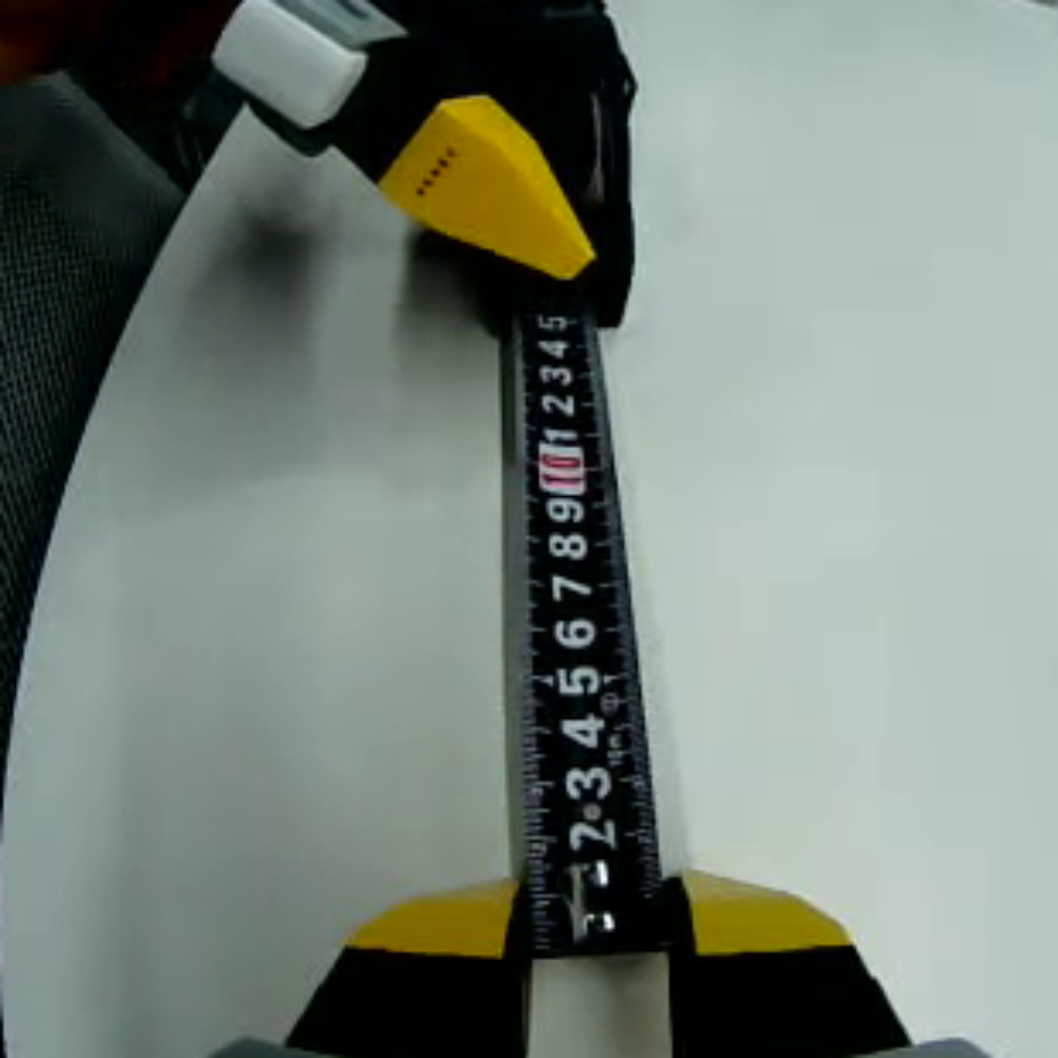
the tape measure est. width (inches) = 0.9
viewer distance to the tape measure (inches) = 4.4
